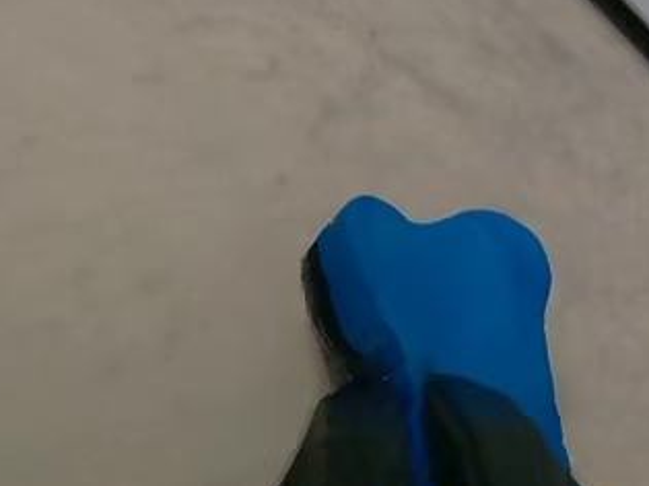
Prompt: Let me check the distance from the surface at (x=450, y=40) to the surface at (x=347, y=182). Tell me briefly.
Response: It's about 57 millimeters.

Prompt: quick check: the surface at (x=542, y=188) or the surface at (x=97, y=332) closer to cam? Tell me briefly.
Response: Going with the surface at (x=97, y=332).

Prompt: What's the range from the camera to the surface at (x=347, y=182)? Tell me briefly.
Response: 150 millimeters or so.

